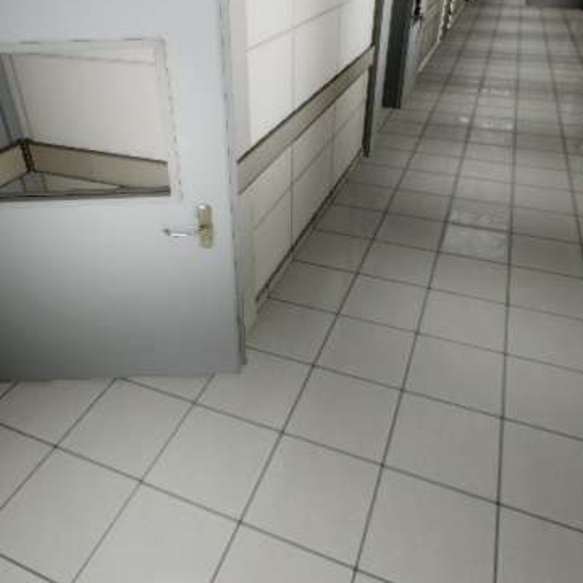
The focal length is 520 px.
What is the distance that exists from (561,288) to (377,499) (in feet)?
7.11

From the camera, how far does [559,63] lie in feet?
29.3

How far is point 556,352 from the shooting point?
3.14 meters

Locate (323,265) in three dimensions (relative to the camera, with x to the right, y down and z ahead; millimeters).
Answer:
(228, -200, 3841)

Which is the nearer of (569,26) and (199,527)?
(199,527)

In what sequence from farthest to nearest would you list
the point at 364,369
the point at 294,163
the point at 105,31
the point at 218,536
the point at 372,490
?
the point at 294,163, the point at 364,369, the point at 372,490, the point at 218,536, the point at 105,31

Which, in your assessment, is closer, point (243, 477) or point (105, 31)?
point (105, 31)

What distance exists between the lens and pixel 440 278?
12.2 ft

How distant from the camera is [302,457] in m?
2.52

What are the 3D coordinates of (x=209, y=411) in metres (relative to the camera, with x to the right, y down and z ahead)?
(-0.44, 0.62, 2.72)

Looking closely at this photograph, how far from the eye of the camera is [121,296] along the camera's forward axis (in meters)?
2.53

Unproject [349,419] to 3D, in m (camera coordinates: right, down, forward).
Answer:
(0.29, 0.64, 2.71)

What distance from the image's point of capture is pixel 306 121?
336cm

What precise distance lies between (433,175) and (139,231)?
11.9 ft

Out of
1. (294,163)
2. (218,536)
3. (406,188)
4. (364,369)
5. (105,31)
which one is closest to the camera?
(105,31)

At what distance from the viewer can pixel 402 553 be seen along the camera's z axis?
2.18 metres

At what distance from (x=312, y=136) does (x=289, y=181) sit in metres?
0.50

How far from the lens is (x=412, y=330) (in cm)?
328

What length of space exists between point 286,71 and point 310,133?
29.2 inches

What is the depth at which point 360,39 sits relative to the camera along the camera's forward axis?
4.48 meters

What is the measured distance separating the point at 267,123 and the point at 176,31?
108 centimetres

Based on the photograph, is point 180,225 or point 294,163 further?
point 294,163

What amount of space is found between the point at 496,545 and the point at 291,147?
7.95 feet
